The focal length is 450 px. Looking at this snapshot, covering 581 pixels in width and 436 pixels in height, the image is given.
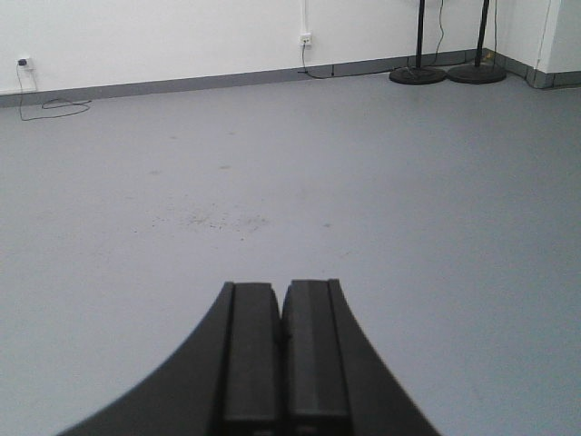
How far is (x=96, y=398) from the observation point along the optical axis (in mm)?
1140

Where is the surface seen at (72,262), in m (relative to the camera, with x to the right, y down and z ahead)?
(-0.770, 0.239, 1.645)

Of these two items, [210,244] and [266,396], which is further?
[210,244]

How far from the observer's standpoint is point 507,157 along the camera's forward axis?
2123mm

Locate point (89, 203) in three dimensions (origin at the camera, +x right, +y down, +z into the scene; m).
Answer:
(-0.868, 0.030, 2.017)

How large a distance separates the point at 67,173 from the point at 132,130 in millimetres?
585

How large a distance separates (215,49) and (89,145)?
1225mm

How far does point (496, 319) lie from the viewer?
1.288 meters

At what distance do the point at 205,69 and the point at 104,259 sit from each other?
209.0 centimetres

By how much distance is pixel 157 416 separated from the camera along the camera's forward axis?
3.54 inches

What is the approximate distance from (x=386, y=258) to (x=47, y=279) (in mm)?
1174

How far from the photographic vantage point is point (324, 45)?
3374 millimetres

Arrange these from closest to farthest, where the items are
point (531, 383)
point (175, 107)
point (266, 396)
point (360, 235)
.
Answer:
point (266, 396)
point (531, 383)
point (360, 235)
point (175, 107)

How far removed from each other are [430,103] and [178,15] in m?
1.821

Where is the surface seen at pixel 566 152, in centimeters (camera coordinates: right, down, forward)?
(131.5, -21.0, 213.0)

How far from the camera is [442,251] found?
5.114 ft

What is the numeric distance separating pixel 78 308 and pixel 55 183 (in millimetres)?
1003

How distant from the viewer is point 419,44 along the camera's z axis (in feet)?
10.584

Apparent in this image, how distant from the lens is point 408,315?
1314 millimetres

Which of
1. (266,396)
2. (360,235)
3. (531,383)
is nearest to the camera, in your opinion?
(266,396)

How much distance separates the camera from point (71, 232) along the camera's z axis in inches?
71.94

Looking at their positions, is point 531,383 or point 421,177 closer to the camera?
point 531,383
